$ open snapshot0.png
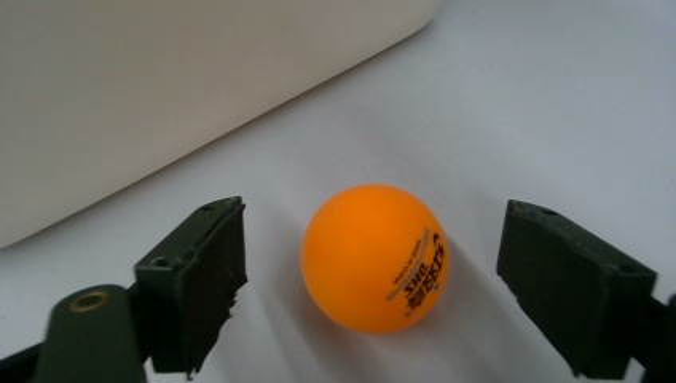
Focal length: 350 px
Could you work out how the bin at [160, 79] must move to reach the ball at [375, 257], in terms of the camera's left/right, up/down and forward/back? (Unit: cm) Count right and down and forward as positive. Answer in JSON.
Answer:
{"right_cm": 6.3, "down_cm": 5.0, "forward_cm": -2.6}
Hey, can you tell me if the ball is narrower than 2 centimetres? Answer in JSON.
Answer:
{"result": false}
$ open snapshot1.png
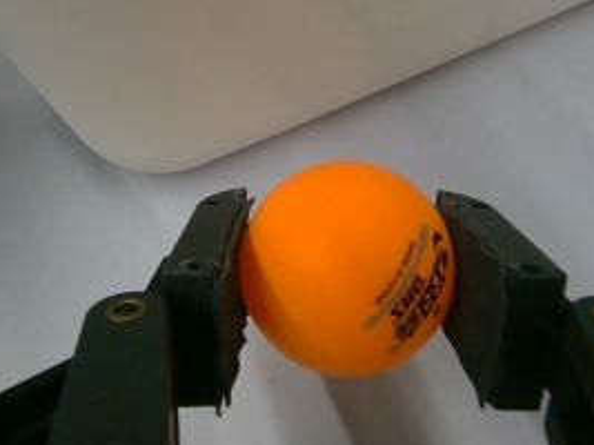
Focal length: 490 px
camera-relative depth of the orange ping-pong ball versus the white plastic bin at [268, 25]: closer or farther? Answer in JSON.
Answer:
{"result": "closer"}
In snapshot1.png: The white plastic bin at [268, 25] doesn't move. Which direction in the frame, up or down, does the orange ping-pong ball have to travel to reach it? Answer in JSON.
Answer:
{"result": "up"}
